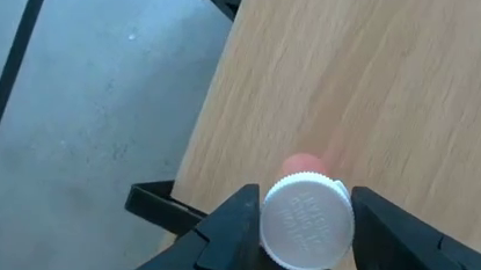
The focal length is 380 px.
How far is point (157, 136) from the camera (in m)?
1.230
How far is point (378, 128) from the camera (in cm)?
16.1
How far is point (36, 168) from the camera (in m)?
1.328
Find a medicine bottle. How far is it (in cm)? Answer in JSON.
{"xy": [305, 163], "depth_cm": 16.4}
